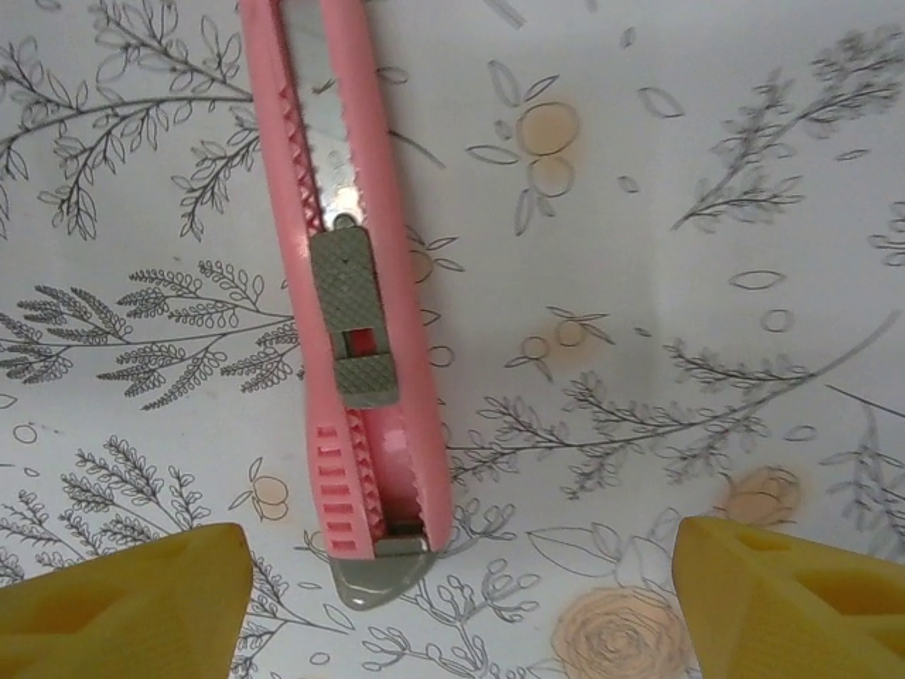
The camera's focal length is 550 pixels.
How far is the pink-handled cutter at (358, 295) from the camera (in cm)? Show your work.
Physical size ≈ 2.8 cm
Endpoints: (292, 306), (414, 287)
Size in the image = sqrt((414 - 292)^2 + (306 - 287)^2) = 123 px
Depth = focal length * physical size / size in the image = 550 * 2.8 / 123 = 12.5 cm
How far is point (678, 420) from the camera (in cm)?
13.6
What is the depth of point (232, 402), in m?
0.143
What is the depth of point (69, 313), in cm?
14.0
